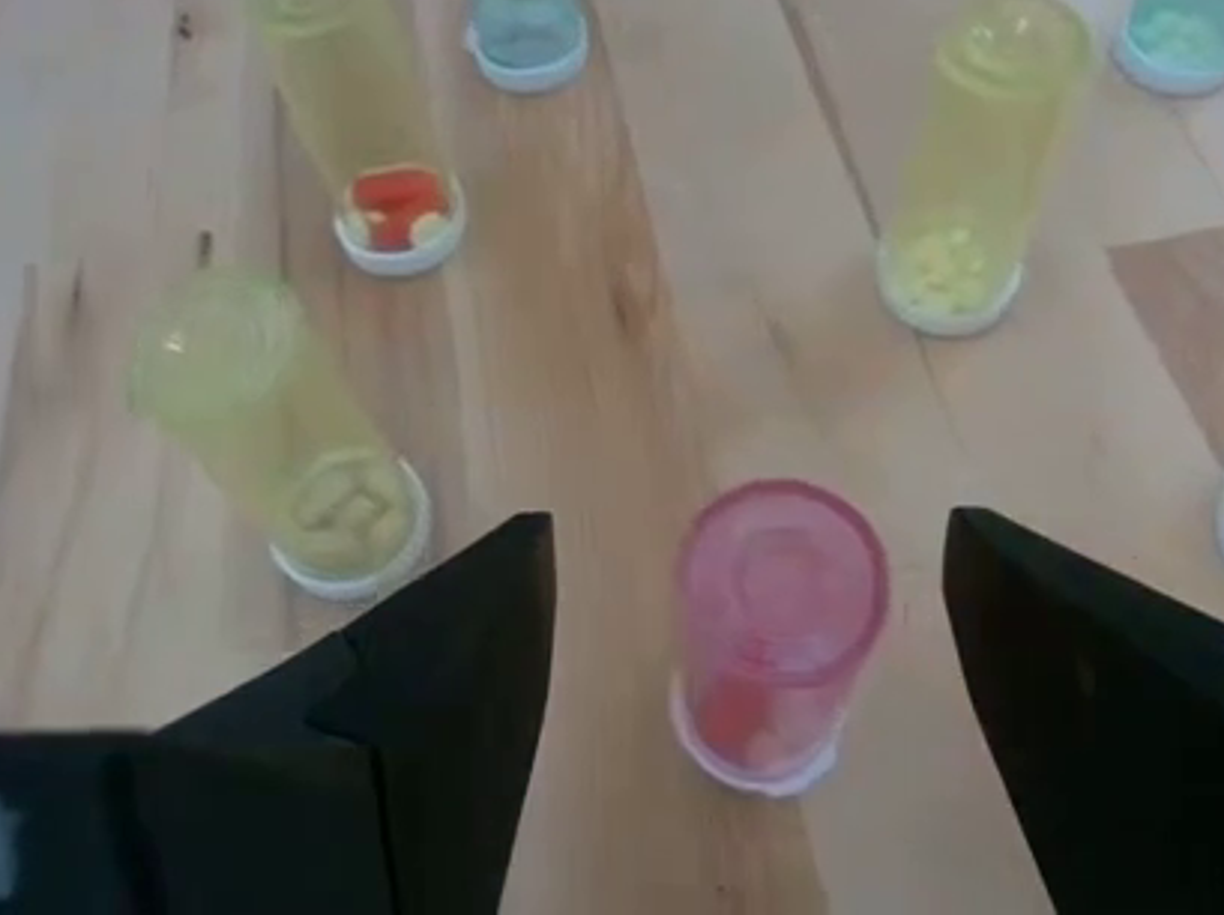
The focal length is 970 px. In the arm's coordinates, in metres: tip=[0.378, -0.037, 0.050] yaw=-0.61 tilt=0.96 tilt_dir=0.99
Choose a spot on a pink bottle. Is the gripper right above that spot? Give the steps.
Pink bottle: pixel (779, 566)
Spot straight below the gripper: (760, 554)
Error right in the image ≈ 0.002 m
Error up in the image ≈ -0.005 m
Image right, in the arm's axes = (cos(yaw), sin(yaw)) = (cos(-0.61), sin(-0.61)) = (0.820, -0.573)
Image up, in the arm's axes = (-sin(yaw), cos(yaw)) = (0.573, 0.820)
Move = error right × image right + error up × image up = 0.002 × (0.820, -0.573) + (-0.005) × (0.573, 0.820) = (-0.001, -0.005) m
Target = tip + move = (0.378, -0.037) + (-0.001, -0.005) = (0.377, -0.042) m
Length of the move = √((-0.001)² + (-0.005)²) = 0.005 m
Lined up (within 0.02 m)? 0.005 < 0.02, so yes
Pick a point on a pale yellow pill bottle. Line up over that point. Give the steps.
Pale yellow pill bottle: pixel (1013, 49)
Spot straight below the gripper: (760, 554)
Error right in the image ≈ 0.041 m
Error up in the image ≈ 0.074 m
Image right, in the arm's axes = (cos(yaw), sin(yaw)) = (cos(-0.61), sin(-0.61)) = (0.820, -0.573)
Image up, in the arm's axes = (-sin(yaw), cos(yaw)) = (0.573, 0.820)
Move = error right × image right + error up × image up = 0.041 × (0.820, -0.573) + 0.074 × (0.573, 0.820) = (0.076, 0.037) m
Target = tip + move = (0.378, -0.037) + (0.076, 0.037) = (0.454, 0.000) m
Length of the move = √(0.076² + 0.037²) = 0.085 m
Already lined up (within 0.02 m)? 0.085 ≥ 0.02, so no
